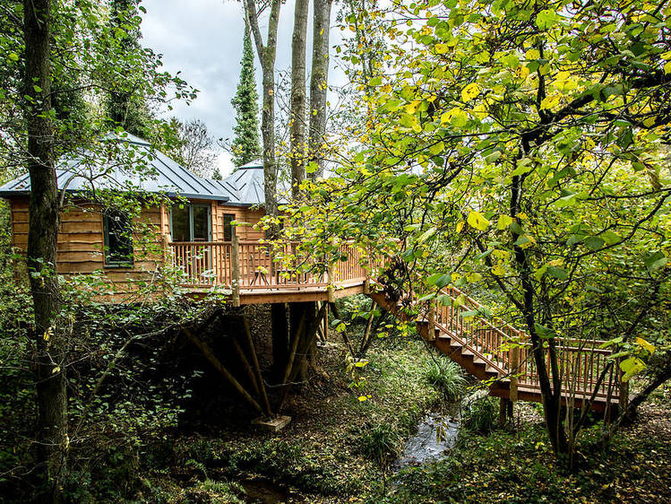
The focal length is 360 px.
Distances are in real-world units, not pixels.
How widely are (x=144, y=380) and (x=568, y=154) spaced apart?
29.9ft

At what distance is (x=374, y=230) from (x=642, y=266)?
3505mm

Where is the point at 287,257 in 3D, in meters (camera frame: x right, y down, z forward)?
(-0.55, 0.07, 4.08)

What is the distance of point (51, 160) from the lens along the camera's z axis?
4383mm

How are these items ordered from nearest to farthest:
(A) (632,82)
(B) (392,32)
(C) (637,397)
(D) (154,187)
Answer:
(A) (632,82), (B) (392,32), (C) (637,397), (D) (154,187)

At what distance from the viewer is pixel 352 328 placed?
14.2 meters

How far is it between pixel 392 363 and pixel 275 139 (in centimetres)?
760

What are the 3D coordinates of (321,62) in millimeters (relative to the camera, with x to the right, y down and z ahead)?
(-323, -4286, 8047)

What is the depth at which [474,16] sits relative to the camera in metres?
2.14

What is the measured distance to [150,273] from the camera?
17.5 ft

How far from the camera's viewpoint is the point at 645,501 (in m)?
4.17

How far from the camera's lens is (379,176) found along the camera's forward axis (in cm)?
272

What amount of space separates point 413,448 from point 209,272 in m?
5.74

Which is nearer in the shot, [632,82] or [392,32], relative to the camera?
[632,82]

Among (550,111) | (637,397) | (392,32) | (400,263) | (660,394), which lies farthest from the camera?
(660,394)

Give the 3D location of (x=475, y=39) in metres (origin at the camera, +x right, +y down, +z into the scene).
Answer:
(0.95, -1.44, 2.43)

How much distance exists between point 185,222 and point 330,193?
27.7ft

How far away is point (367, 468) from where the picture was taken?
6582 millimetres

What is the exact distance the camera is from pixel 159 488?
557 centimetres

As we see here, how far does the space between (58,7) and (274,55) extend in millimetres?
5324

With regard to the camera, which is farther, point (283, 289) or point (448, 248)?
point (283, 289)

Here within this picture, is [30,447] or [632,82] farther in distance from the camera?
[30,447]

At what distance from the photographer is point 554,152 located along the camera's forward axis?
2.27 m
